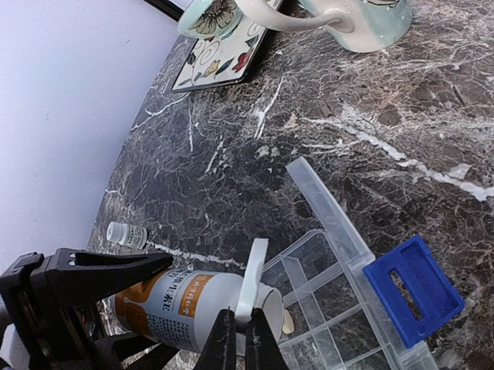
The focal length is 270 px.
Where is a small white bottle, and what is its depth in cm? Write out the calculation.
Pixel: (129, 235)
Edge pixels: (124, 245), (129, 224)
Size in pixels = √((129 − 124)² + (245 − 224)²) = 22 px
Actual size ≈ 2.7 cm
Distance from the camera = focal length × actual size ÷ size in pixels = 270 × 2.7 ÷ 22 = 33.1 cm
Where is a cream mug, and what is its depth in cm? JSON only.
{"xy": [364, 26], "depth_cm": 14.9}
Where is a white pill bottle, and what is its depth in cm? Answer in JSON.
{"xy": [172, 308], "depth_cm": 12.4}
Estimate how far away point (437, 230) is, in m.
0.11
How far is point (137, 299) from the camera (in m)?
0.14
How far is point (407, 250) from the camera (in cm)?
6.1
